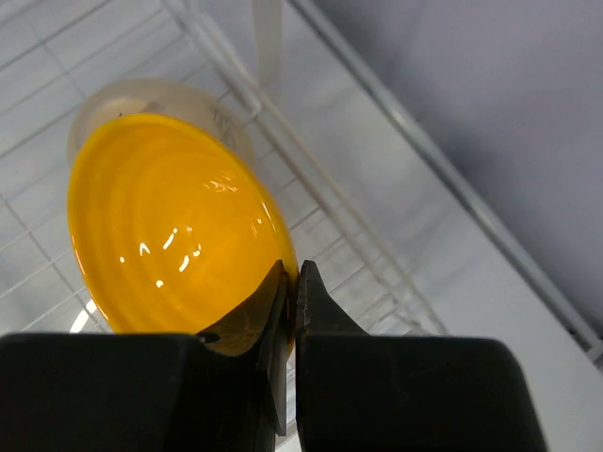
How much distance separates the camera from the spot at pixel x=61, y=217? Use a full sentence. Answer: In this image, the depth of the spot at pixel x=61, y=217 is roughly 28.8 centimeters.
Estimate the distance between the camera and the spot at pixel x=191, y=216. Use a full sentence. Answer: The camera's distance to the spot at pixel x=191, y=216 comes out to 17.9 centimeters.
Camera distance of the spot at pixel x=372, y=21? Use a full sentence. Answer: The distance from the camera to the spot at pixel x=372, y=21 is 32.1 centimeters.
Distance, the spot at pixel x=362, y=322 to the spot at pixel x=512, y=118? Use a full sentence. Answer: The segment joining the spot at pixel x=362, y=322 and the spot at pixel x=512, y=118 has a length of 19.2 centimeters.
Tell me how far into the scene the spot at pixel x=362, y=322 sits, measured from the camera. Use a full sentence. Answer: The scene depth at the spot at pixel x=362, y=322 is 29.8 centimeters.
